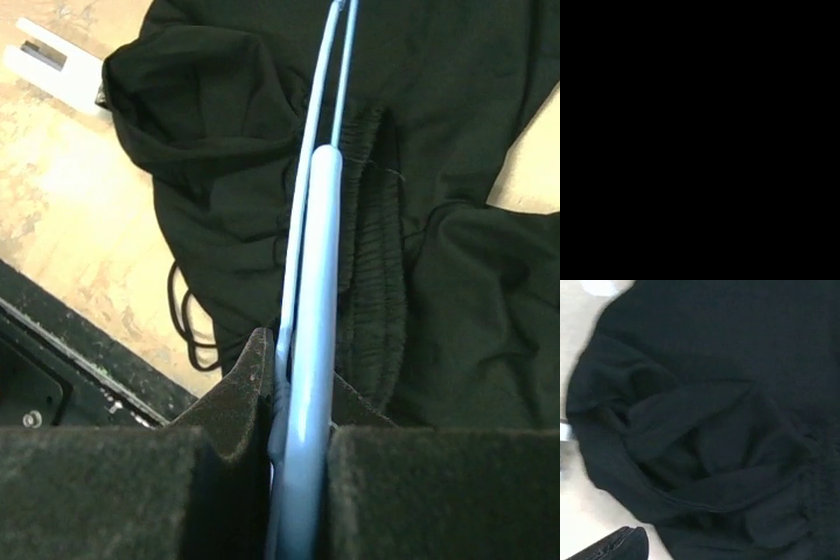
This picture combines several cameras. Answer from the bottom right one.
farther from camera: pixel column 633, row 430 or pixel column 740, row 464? Between pixel column 633, row 430 and pixel column 740, row 464, the one lying at greater depth is pixel column 740, row 464.
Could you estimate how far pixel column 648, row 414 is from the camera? The distance between the lens and pixel column 648, row 414 is 253 millimeters.
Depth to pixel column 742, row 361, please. The image puts pixel column 742, row 361 at a depth of 313 millimeters.
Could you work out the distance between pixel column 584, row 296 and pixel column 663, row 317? Measured point to point, pixel column 584, row 296 and pixel column 663, row 317 are 48 millimeters apart.
